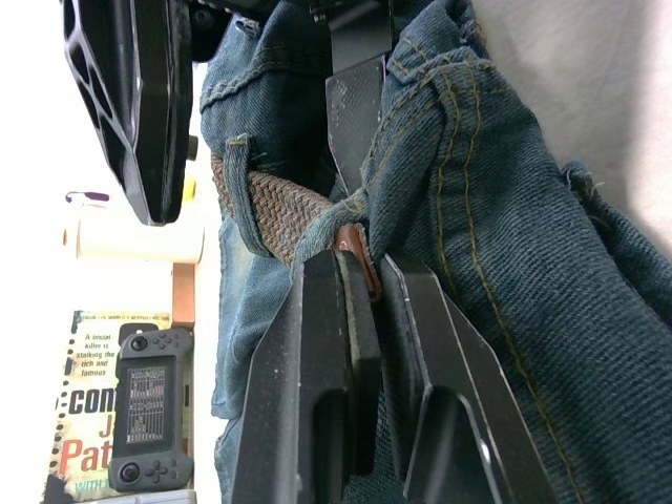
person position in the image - not found
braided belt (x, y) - column 289, row 215
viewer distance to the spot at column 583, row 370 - 7.4 centimeters
